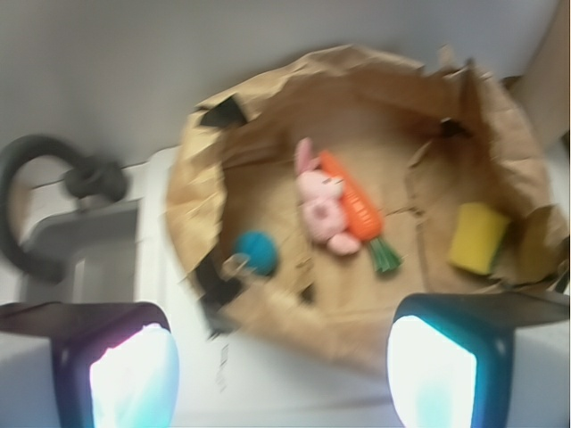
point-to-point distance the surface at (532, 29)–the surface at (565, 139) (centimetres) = 13
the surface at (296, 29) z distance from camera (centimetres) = 22
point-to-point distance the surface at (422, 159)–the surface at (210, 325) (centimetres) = 25
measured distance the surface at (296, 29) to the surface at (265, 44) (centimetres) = 3
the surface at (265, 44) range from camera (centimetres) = 23
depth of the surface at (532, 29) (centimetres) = 22
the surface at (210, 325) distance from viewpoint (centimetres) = 26
